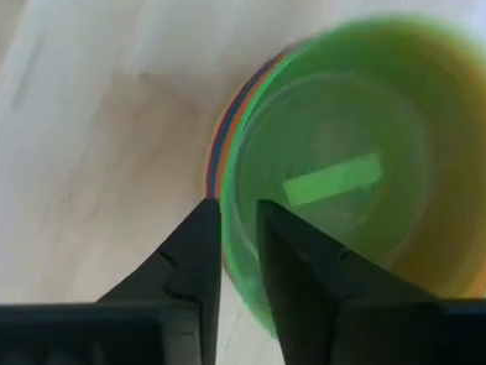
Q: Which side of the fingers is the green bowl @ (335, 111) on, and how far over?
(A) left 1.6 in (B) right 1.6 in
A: B
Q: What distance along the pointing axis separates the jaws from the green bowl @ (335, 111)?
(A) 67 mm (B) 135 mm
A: A
